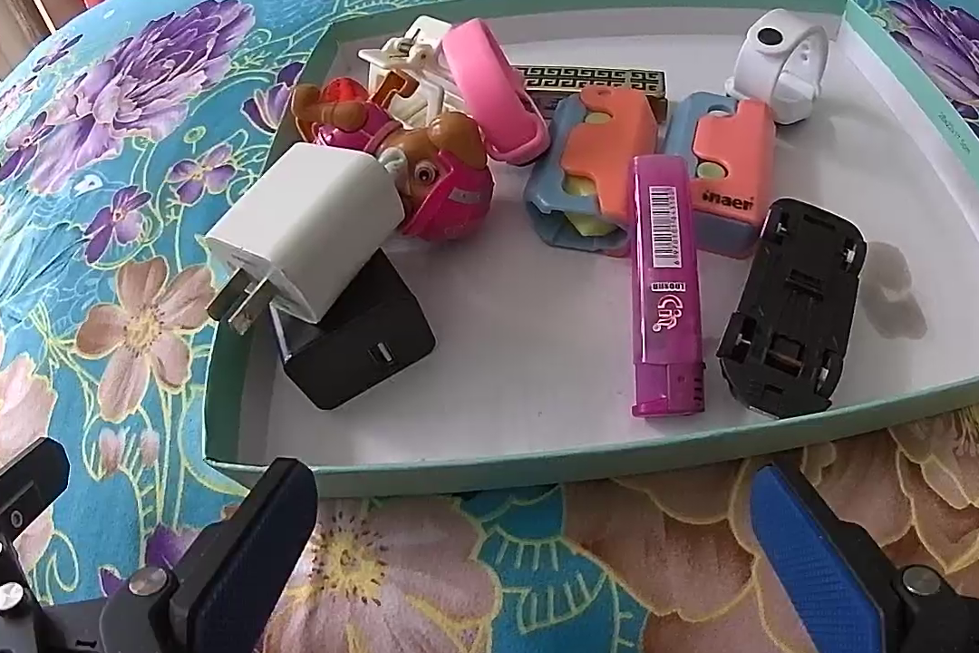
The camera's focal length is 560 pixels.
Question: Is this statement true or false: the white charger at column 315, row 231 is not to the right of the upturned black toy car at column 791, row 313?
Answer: true

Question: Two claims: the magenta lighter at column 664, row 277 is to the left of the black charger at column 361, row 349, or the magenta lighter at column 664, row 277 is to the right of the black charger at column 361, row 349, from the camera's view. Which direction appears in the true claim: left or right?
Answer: right

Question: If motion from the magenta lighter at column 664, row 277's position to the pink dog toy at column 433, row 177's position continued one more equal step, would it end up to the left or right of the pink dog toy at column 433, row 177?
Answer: left

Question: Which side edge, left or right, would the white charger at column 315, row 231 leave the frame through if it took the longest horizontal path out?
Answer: right

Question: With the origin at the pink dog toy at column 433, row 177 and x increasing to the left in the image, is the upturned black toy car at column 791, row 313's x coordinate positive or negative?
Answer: negative

